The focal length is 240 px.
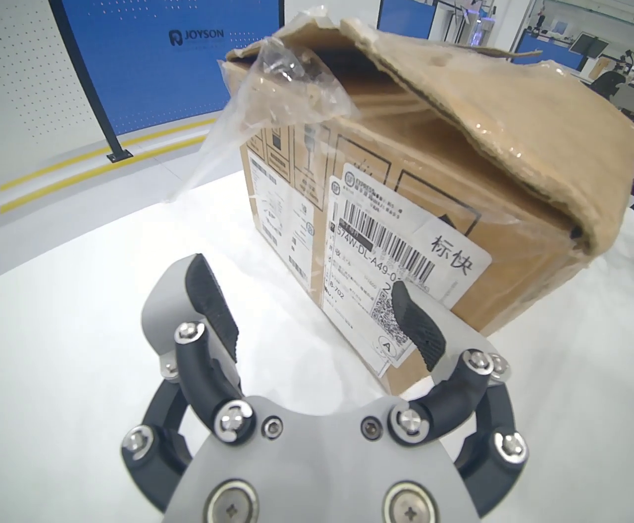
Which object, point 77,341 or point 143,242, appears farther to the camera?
point 143,242

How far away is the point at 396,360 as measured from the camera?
145 mm

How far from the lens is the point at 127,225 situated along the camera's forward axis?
26.9 cm

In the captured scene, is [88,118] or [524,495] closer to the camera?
[524,495]

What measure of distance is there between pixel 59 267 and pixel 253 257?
19.7 cm

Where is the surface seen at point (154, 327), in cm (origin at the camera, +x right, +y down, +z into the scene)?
(-5.9, 2.3, 8.1)

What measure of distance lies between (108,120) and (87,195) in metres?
0.552

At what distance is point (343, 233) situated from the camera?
0.136m

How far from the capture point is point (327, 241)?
154 millimetres

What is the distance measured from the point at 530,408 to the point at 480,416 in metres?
0.164

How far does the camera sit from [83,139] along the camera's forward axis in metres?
1.377

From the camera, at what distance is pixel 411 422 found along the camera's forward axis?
0.056 meters

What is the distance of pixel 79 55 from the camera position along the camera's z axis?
1.136 m

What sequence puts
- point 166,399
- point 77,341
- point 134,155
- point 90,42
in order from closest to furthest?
point 166,399 < point 77,341 < point 90,42 < point 134,155

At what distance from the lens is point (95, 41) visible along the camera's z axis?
1.149 meters

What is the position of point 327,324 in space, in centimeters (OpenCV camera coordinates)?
(0.5, 5.4, 20.7)

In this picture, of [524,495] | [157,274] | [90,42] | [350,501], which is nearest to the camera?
[350,501]

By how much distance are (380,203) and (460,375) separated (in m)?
0.072

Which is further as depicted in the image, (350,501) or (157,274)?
(157,274)

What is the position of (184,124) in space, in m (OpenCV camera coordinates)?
(-1.051, -1.054, 1.757)

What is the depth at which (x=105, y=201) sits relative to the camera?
124.6cm

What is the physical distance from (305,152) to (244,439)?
0.129m

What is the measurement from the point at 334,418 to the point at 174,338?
61mm
